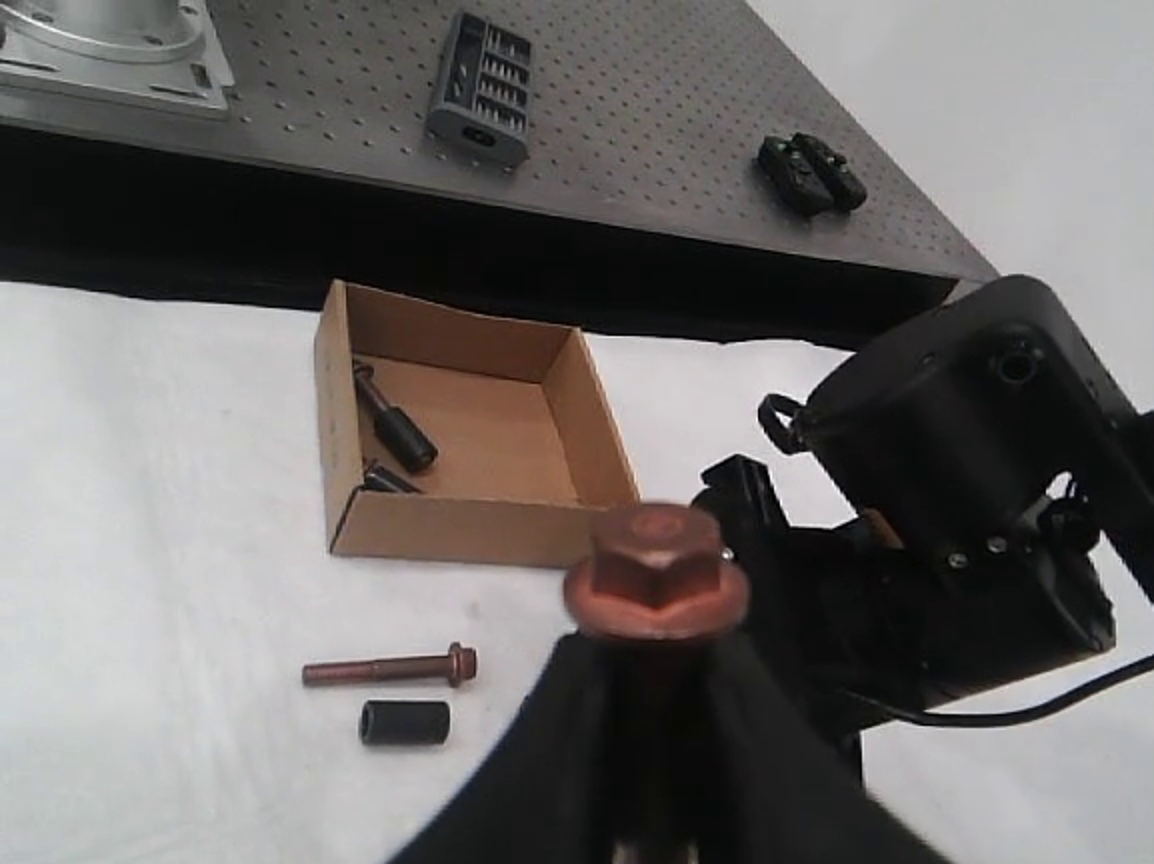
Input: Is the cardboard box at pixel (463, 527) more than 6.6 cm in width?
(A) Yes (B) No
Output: (A) Yes
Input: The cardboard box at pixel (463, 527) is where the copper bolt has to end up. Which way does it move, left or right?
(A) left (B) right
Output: (A) left
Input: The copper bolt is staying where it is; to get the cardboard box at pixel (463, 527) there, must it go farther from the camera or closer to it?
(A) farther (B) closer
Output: (B) closer
